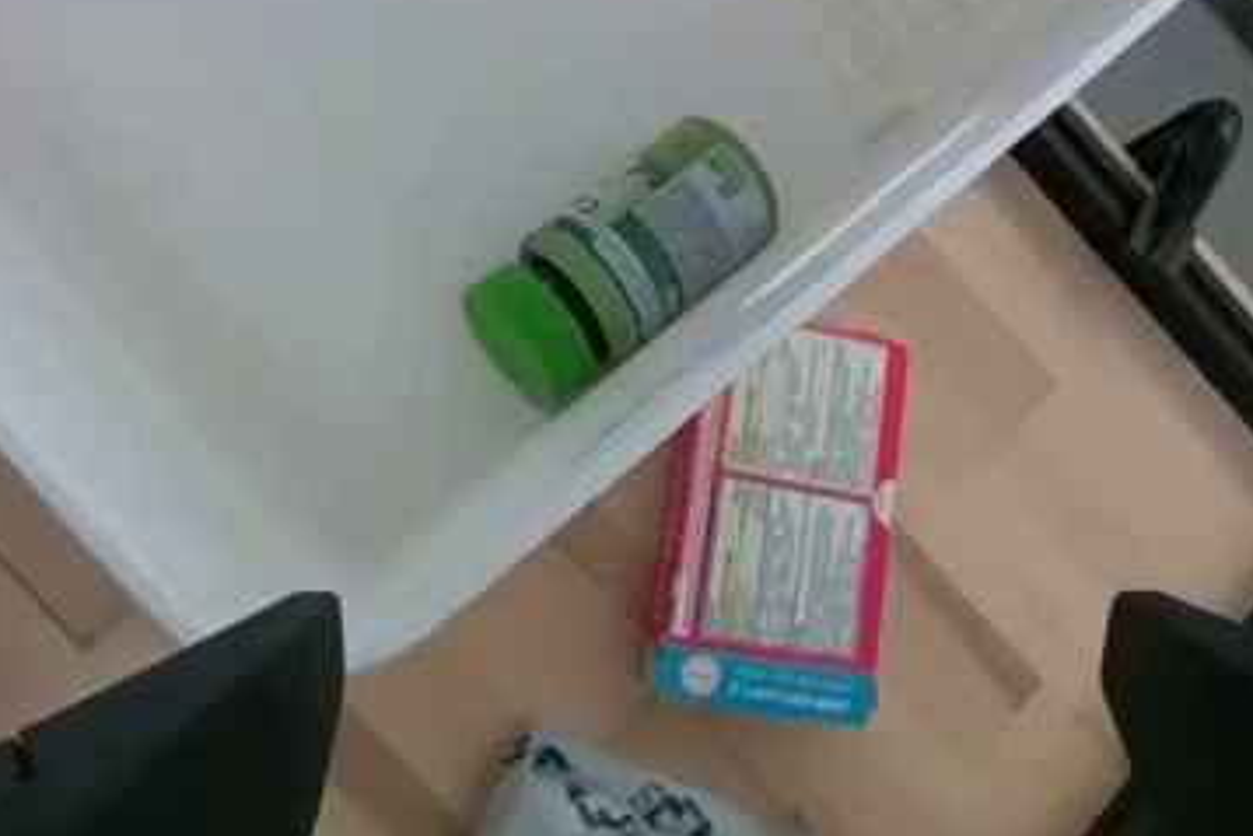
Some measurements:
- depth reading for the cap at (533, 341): 33.5 cm.
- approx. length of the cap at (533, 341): 4.5 cm.
